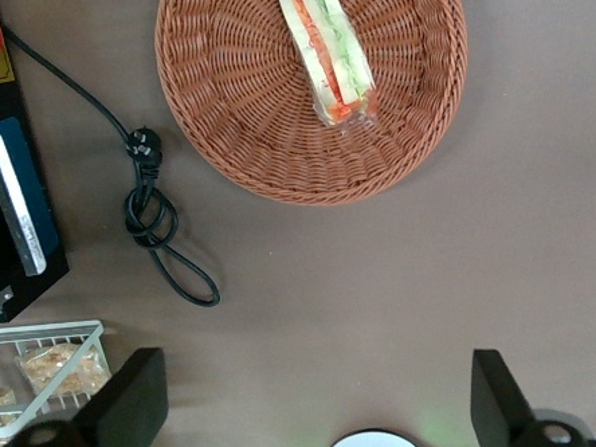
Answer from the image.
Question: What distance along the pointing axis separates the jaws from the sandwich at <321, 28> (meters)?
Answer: 0.321 m

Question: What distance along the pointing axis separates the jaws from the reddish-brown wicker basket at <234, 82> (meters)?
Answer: 0.403 m

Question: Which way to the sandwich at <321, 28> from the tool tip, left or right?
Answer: left

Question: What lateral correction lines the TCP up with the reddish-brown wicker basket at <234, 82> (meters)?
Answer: left 0.119 m

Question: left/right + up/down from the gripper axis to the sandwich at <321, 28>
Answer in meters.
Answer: left 0.022 m, then up 0.143 m

